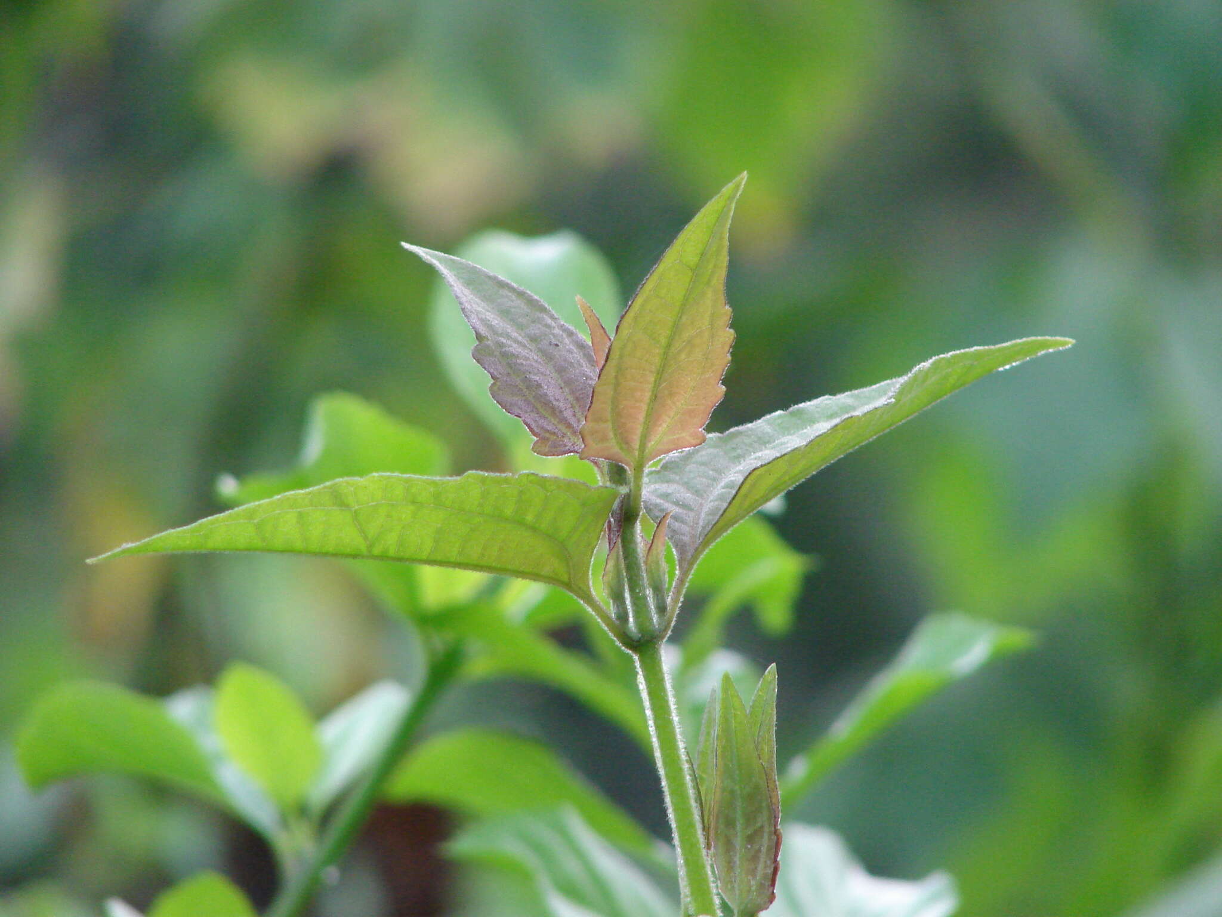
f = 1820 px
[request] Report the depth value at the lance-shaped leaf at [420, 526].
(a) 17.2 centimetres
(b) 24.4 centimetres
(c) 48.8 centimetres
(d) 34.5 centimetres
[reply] (b)
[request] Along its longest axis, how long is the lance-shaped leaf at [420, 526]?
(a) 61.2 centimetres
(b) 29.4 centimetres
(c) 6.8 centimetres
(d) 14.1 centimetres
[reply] (c)
